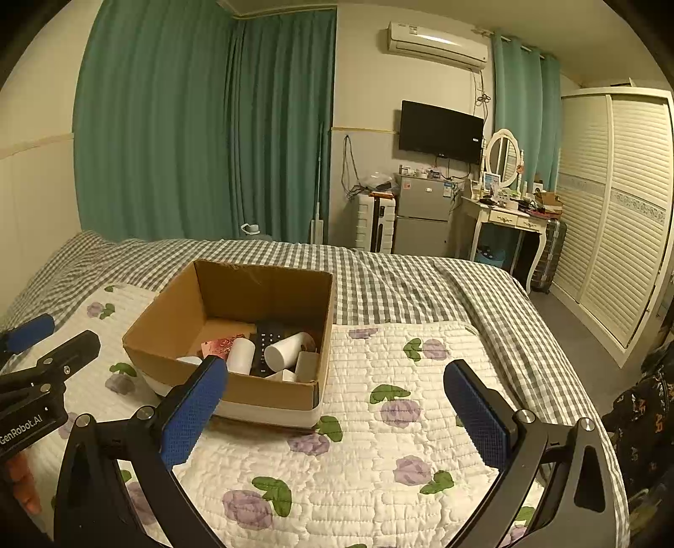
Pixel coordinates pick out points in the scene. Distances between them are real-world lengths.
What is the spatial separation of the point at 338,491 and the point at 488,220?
1954 mm

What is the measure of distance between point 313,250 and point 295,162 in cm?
177.4

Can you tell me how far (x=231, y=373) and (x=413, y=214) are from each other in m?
1.80

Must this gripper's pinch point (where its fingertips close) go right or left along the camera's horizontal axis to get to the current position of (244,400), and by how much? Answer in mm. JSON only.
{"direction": "left", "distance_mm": 88}

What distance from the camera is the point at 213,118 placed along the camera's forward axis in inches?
63.00

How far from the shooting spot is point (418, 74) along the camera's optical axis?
1581mm

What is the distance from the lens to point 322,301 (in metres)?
0.37

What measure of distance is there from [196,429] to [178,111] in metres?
1.84

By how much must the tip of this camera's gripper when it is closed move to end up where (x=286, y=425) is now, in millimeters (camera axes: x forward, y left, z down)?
(113, 54, 114)

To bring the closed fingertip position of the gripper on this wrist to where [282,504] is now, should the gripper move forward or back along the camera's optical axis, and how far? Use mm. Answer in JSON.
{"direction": "forward", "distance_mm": 37}

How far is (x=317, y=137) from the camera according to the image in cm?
196.4

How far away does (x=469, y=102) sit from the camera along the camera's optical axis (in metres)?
1.62

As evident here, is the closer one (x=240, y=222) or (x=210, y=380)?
(x=210, y=380)

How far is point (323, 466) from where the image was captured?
0.704 ft

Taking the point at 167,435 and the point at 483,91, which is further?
the point at 483,91

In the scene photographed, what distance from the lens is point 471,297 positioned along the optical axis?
45.5cm

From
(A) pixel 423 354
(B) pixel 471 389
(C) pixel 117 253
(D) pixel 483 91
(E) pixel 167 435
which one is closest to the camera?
(E) pixel 167 435

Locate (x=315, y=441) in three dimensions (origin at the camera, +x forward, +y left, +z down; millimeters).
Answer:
(247, 24, 174)

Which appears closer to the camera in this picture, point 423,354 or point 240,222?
point 423,354

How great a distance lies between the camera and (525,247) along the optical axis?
6.310 feet

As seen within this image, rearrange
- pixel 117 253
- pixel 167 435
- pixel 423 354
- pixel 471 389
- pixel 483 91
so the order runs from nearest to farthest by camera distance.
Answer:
1. pixel 167 435
2. pixel 471 389
3. pixel 423 354
4. pixel 117 253
5. pixel 483 91

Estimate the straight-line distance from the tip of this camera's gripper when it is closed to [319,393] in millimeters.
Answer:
113

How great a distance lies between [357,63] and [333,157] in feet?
3.00

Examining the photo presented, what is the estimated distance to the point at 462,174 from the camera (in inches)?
75.54

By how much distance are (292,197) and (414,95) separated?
1.40 metres

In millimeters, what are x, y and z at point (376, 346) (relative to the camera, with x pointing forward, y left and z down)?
(375, -59, 94)

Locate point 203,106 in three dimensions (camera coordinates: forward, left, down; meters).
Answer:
(1.404, 0.988, -1.310)
